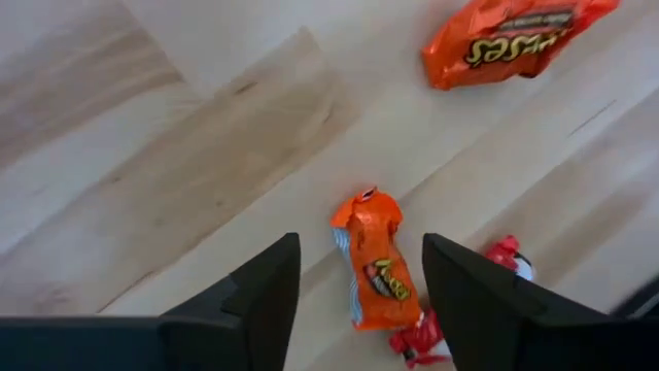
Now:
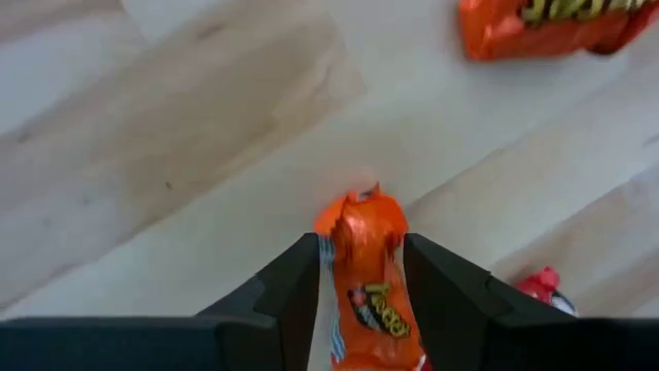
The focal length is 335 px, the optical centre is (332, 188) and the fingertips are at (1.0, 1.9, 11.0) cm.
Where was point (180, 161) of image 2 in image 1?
[227, 184]
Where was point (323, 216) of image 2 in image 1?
[338, 214]
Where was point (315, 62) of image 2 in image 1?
[322, 101]
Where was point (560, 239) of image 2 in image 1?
[516, 212]
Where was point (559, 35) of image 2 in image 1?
[494, 70]
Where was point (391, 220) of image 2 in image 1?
[389, 211]
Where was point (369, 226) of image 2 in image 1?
[374, 217]
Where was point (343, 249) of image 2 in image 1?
[356, 237]
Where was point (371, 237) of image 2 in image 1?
[376, 226]
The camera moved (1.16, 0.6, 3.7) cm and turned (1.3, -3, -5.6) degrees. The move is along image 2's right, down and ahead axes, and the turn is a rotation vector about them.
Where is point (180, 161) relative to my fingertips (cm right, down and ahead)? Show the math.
Match in image 1: (227, 184)
Lens distortion: small
Corrected for the turn = (227, 184) rotated by (-1.3, 3, 5.6) degrees = (246, 182)
Shift in x = 246 - 180 = 66 px
Pixels from centre = 246 - 332 = -86 px
Depth = (focal length * move right - pixels from centre * move ahead) / shift = (335 * 1.16 - (-86) * 3.7) / 66 = (388.6 - (-318.2)) / 66 = 706.8 / 66 = 10.7 cm
Right of the camera = (x - centre x) * depth / focal length = (180 - 332) * 10.7 / 335 = -4.9 cm
Down from the camera = (y - centre y) * depth / focal length = (161 - 188) * 10.7 / 335 = -0.9 cm
Offset = (right, down, depth) - fingertips = (-4.9, -0.9, 10.7) - (1.0, 1.9, 11.0) = (-5.9, -2.8, -0.3) cm
Would the fingertips close on that exact spot? no
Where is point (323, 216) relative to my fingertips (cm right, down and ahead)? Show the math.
Match in image 1: (338, 214)
Lens distortion: small
Corrected for the turn = (338, 214) rotated by (-1.3, 3, 5.6) degrees = (353, 223)
Shift in x = 353 - 323 = 30 px
Pixels from centre = 353 - 332 = 21 px
Depth = (focal length * move right - pixels from centre * move ahead) / shift = (335 * 1.16 - 21 * 3.7) / 30 = (388.6 - 77.7) / 30 = 310.9 / 30 = 10.4 cm
Right of the camera = (x - centre x) * depth / focal length = (323 - 332) * 10.4 / 335 = -0.3 cm
Down from the camera = (y - centre y) * depth / focal length = (216 - 188) * 10.4 / 335 = 0.9 cm
Offset = (right, down, depth) - fingertips = (-0.3, 0.9, 10.4) - (1.0, 1.9, 11.0) = (-1.3, -1.0, -0.6) cm
Would the fingertips close on that exact spot? maybe
